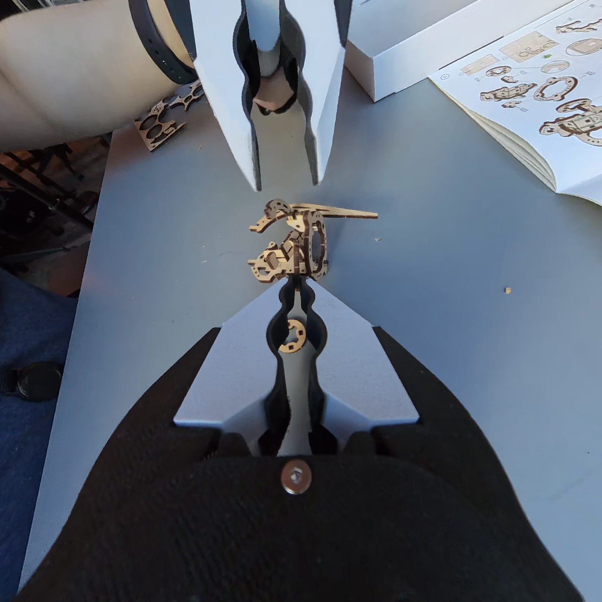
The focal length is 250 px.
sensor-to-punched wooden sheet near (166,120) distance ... 13.6 in
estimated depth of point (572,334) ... 4.7 in
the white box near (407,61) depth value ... 8.1 in
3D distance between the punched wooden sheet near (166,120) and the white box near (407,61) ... 12.2 in
